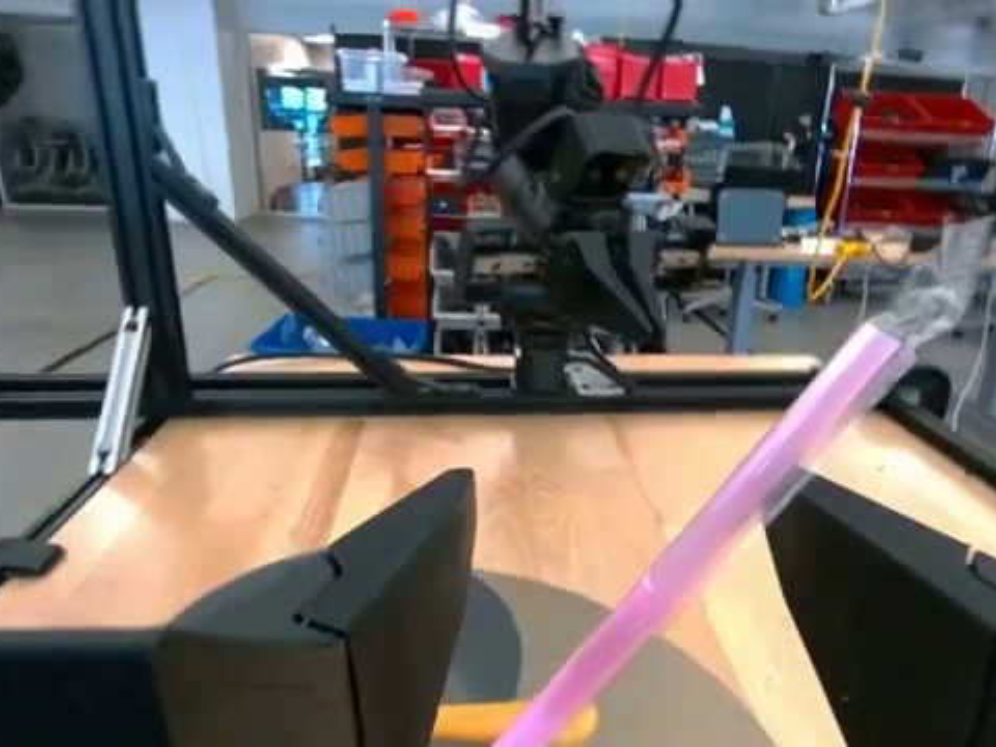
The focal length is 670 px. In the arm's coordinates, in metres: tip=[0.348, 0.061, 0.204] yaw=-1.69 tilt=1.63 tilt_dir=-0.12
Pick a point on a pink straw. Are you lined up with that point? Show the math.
Pink straw: at (754, 494)
Going straight down, the gripper lands at: (612, 662)
Gap right in the picture ~ 0.023 m
Gap up in the picture ~ 0.003 m
Picture right, in the arm's axes = (cos(yaw), sin(yaw)) = (cos(-1.69), sin(-1.69)) = (-0.119, -0.993)
Picture up, in the arm's axes = (-sin(yaw), cos(yaw)) = (0.993, -0.119)
Move = gap right * picture right + gap up * picture up = 0.023 * (-0.119, -0.993) + 0.003 * (0.993, -0.119) = (0.000, -0.023) m
Goal = tip + move = (0.348, 0.061) + (0.000, -0.023) = (0.348, 0.038) m
Distance to move = sqrt(0.000**2 + (-0.023)**2) = 0.023 m
Lined up (within 0.02 m)? 0.023 >= 0.02, so no
